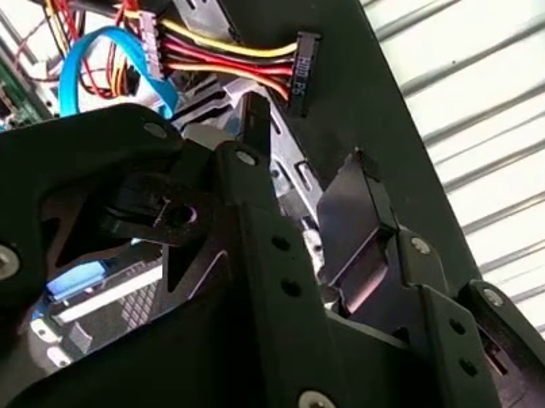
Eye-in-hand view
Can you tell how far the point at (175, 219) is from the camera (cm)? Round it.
Approx. 11 cm.

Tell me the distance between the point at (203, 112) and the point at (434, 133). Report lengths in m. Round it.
Approx. 0.19 m.

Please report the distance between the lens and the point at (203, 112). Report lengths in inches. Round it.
Approx. 9 in.

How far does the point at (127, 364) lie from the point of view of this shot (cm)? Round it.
Approx. 7 cm.

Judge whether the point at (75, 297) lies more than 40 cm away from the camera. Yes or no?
No.

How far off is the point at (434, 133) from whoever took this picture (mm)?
Approx. 359 mm.

